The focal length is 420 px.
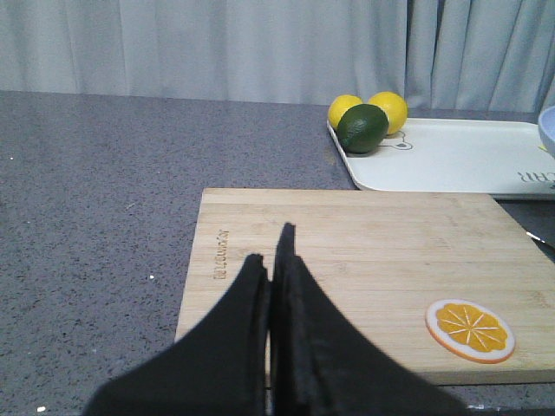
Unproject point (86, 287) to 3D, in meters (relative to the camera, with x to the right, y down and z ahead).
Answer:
(-0.157, 0.080, 0.349)

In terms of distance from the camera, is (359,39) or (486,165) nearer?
(486,165)

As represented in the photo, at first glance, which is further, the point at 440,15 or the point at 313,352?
the point at 440,15

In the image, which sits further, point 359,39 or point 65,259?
point 359,39

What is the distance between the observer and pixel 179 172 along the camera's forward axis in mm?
543

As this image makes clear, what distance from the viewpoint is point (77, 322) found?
31.6cm

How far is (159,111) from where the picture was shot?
2.458 feet

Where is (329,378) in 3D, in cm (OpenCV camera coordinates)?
(0.8, 2.8, 6.4)

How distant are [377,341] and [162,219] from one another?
0.826 ft

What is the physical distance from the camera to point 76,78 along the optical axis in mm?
789

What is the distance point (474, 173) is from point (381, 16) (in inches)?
13.81

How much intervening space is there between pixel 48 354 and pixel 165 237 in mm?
149

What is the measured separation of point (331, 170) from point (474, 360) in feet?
1.069

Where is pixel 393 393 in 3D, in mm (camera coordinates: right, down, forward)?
(16, 29, 61)

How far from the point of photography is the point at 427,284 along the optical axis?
35.0 cm

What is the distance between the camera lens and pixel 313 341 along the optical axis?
0.075m

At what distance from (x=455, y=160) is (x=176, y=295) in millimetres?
453

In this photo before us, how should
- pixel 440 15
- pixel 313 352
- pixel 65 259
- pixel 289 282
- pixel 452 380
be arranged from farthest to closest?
pixel 440 15, pixel 65 259, pixel 452 380, pixel 289 282, pixel 313 352

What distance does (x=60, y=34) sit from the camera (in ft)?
2.457

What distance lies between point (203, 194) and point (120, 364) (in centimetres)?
20.9

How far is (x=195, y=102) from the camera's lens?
2.648 ft

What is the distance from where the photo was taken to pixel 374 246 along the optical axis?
0.394m

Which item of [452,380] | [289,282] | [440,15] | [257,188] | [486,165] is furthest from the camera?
[440,15]
